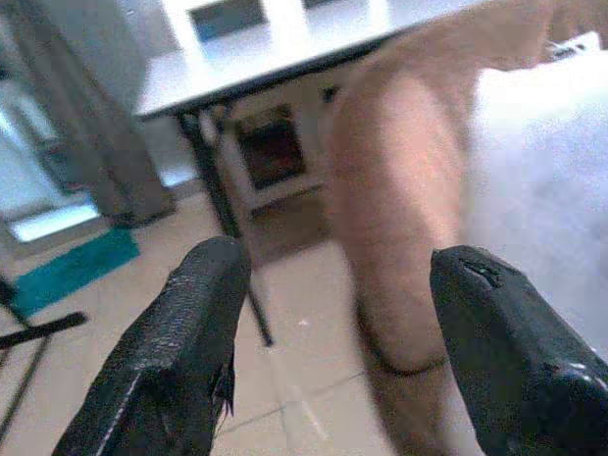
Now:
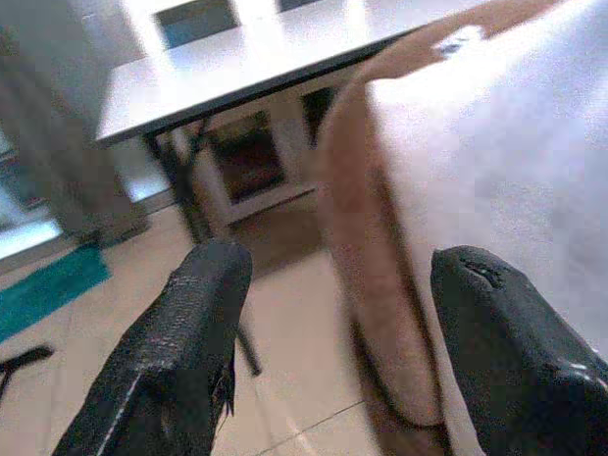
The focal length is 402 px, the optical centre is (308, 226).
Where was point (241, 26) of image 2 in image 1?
[268, 22]
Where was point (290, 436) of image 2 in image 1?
[297, 403]
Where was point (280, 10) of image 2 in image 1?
[305, 7]
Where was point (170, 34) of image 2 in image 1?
[202, 29]
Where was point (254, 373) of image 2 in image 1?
[266, 343]
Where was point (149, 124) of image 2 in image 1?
[177, 105]
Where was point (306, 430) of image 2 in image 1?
[312, 400]
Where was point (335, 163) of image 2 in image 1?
[340, 138]
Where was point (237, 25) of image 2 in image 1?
[265, 20]
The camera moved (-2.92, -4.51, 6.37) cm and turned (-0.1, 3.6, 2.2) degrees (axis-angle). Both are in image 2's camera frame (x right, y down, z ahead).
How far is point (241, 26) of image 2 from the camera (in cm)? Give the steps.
In image 1: (268, 22)
Lens distortion: small
Without the rotation = (268, 22) rotated by (0.1, -3.6, -2.2) degrees = (234, 21)
Parallax in x = 234 - 241 = -7 px, too small to triangulate
Depth ≈ 108.8 cm
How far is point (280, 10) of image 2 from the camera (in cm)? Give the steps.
In image 1: (305, 7)
Lens distortion: small
Without the rotation = (305, 7) rotated by (0.1, -3.6, -2.2) degrees = (271, 6)
Parallax in x = 271 - 280 = -9 px, too small to triangulate
Depth ≈ 115.8 cm
